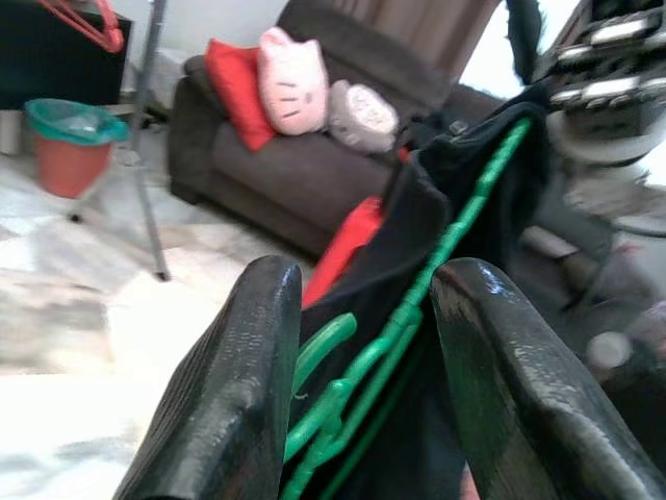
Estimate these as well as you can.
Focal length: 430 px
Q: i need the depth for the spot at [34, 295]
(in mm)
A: 1015
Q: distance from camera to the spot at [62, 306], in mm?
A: 1020
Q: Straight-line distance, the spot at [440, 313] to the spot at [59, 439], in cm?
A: 97.6
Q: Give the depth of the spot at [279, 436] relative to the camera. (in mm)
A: 64
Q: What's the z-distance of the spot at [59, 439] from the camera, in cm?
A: 80.9
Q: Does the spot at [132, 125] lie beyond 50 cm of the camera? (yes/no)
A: Yes
